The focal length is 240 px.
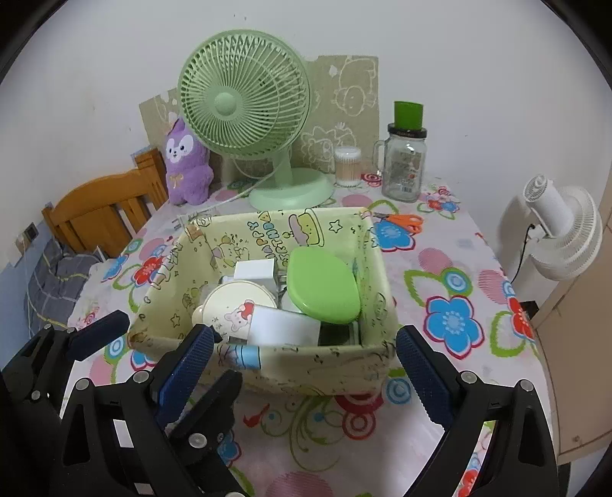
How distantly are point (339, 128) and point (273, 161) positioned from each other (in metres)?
0.179

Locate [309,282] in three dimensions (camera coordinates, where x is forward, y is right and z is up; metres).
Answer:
(0.206, 0.005, -0.018)

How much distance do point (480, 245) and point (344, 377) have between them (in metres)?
0.325

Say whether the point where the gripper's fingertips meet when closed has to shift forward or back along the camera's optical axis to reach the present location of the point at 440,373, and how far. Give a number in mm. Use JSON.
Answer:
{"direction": "back", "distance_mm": 60}

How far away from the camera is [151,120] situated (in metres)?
0.444

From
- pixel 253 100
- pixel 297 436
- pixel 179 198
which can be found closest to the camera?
pixel 297 436

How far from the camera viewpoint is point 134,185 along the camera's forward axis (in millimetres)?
543

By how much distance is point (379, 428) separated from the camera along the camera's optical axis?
0.160m

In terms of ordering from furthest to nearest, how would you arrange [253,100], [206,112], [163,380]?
[206,112] → [253,100] → [163,380]

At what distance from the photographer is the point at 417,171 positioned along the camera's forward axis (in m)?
0.361

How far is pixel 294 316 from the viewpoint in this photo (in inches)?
7.23

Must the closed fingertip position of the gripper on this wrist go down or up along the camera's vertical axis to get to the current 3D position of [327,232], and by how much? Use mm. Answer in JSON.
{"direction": "up", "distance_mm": 67}

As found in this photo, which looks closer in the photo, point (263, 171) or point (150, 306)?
point (150, 306)

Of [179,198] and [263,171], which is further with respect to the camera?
[263,171]

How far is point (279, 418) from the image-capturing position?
176 mm

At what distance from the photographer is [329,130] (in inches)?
18.42

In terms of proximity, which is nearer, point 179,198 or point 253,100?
point 253,100

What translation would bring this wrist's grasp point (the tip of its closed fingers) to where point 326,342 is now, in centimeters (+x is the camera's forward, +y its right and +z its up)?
(7.3, 1.9, -3.6)

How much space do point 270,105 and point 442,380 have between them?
0.325 meters

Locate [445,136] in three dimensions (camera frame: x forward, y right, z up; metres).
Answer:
(0.426, 0.336, 0.298)

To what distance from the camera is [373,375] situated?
141 mm

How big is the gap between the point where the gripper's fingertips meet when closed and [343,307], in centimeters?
8.0

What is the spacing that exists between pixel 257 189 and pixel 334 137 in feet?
0.696

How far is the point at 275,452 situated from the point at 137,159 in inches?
27.53

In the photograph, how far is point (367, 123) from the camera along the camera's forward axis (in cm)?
44.4

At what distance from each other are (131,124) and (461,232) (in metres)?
0.830

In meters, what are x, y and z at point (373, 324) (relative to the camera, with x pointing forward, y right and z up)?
(0.164, 0.051, -0.046)
